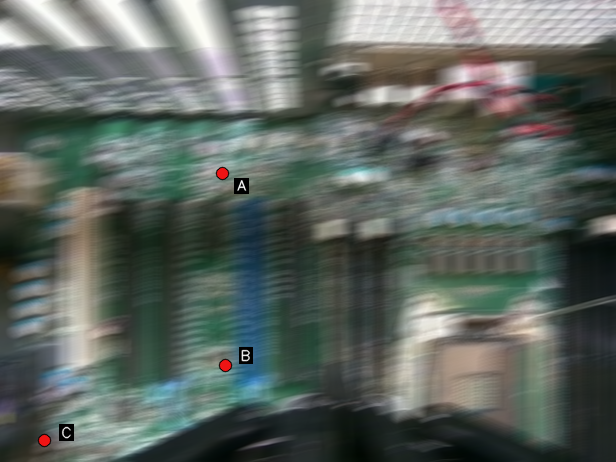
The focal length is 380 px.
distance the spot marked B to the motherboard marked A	0.100 m
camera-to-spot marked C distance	0.189 m
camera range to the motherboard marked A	0.198 m
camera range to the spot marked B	0.196 m
